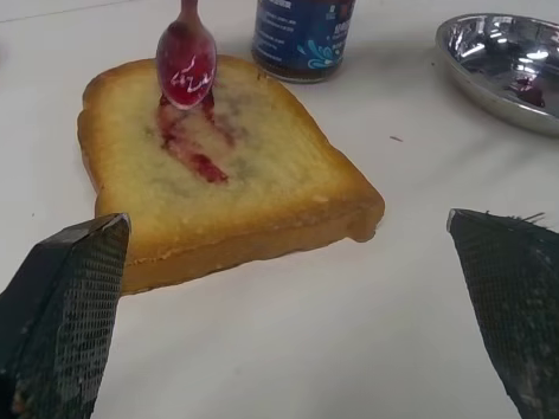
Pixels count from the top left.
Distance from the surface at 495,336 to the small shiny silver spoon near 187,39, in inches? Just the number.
6.6
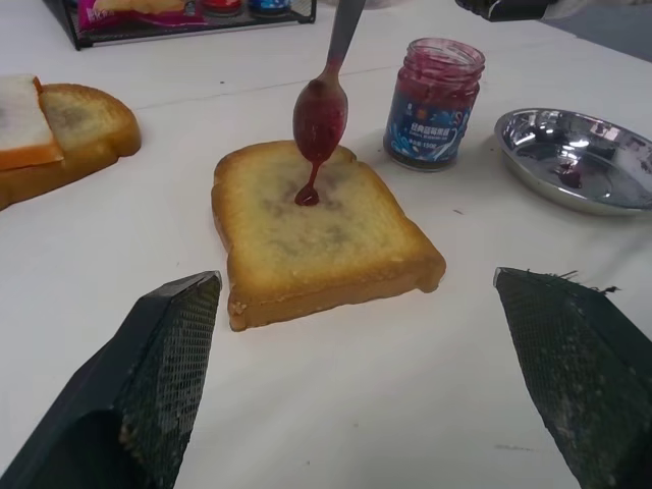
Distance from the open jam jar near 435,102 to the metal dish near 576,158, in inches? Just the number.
6.2
